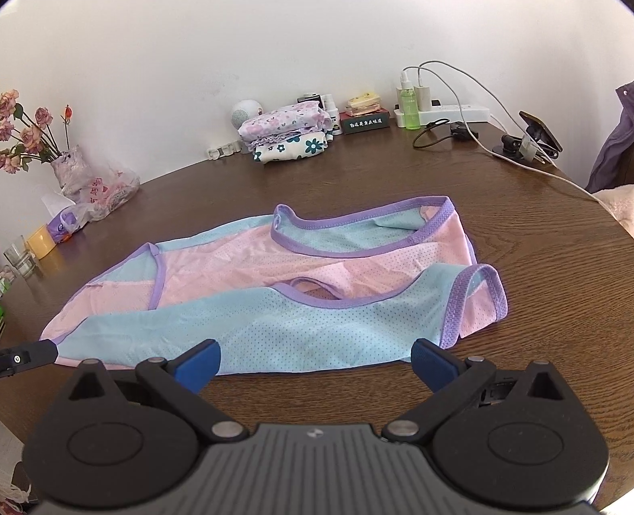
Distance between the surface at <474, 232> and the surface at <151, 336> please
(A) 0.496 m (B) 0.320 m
B
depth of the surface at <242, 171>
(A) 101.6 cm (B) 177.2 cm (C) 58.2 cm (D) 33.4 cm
C
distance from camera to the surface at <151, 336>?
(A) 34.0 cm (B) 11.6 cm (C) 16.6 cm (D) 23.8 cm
D
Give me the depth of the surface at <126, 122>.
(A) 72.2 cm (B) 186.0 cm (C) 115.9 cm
A
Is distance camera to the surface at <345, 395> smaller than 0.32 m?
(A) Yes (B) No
A
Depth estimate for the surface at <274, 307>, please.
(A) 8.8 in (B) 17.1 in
A
